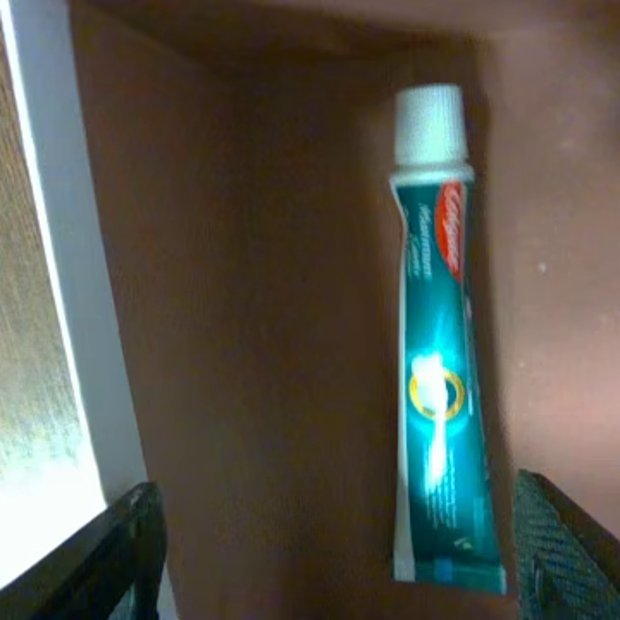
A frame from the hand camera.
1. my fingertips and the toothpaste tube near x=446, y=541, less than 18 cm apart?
Yes
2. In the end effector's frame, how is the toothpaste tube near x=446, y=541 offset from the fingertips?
Right 3.8 cm, down 6.0 cm, forward 5.0 cm
